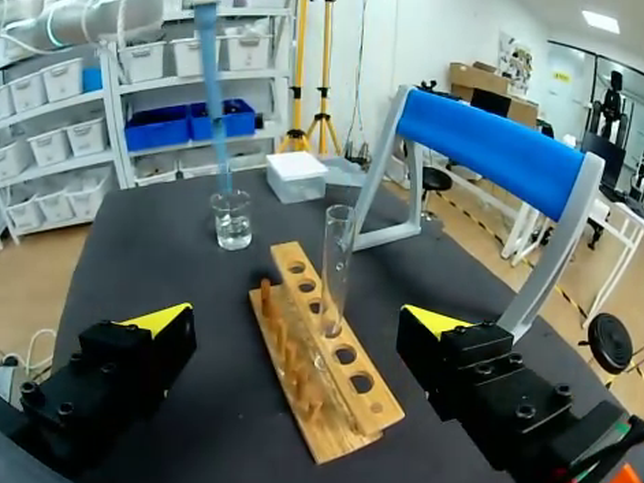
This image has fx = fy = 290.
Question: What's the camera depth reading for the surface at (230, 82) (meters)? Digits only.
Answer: 2.0

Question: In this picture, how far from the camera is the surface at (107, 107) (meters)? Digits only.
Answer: 1.2

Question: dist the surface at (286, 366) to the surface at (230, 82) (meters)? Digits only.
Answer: 2.3

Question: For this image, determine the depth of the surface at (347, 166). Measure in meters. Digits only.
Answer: 0.7

